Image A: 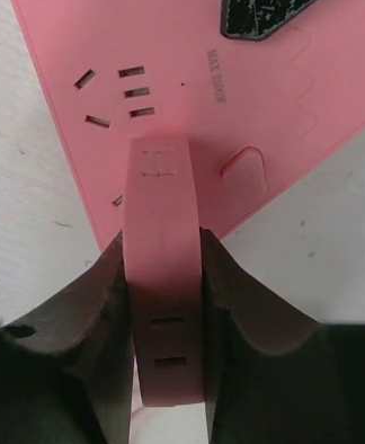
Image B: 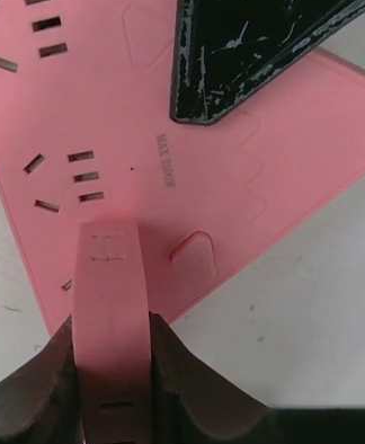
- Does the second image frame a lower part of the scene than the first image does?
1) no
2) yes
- 1
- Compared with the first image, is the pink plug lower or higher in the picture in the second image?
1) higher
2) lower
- 2
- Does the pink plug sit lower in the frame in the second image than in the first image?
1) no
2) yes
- 2
